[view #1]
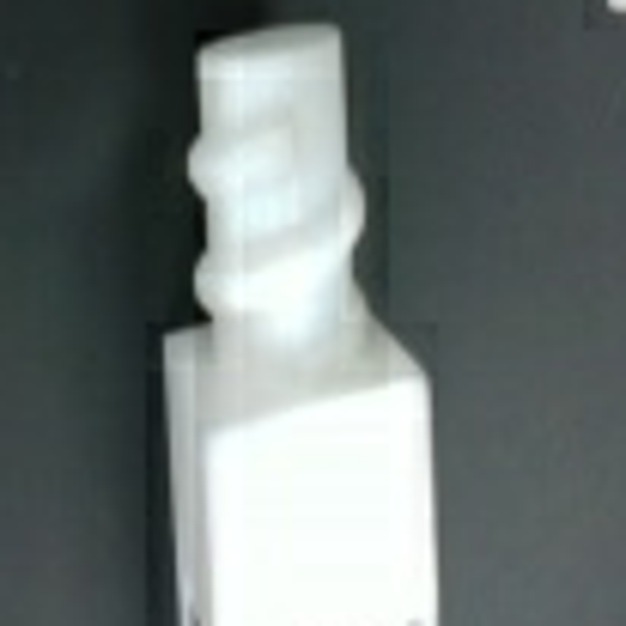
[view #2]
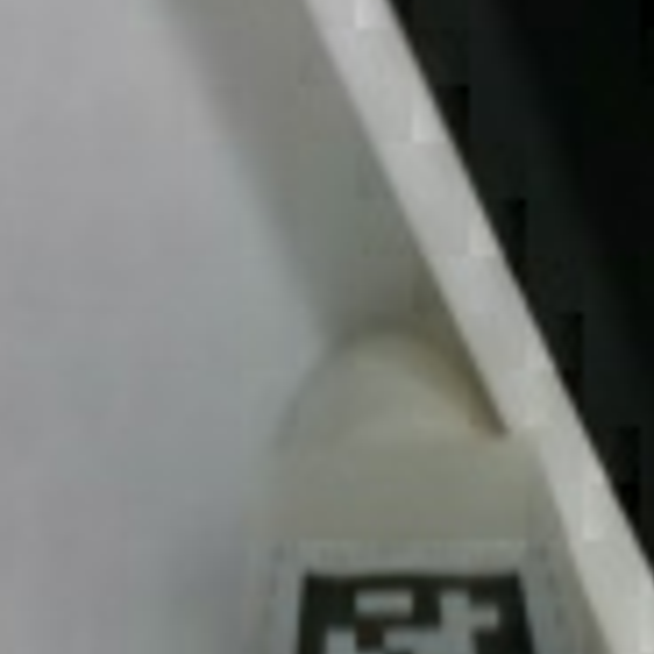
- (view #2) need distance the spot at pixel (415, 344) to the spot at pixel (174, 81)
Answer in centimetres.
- 3.6 cm.
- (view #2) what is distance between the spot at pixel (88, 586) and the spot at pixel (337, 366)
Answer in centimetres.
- 3.9 cm.
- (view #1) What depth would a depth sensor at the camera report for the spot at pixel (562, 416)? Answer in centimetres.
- 17.3 cm.
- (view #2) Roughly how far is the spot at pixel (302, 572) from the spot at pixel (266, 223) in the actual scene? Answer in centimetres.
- 5.9 cm.
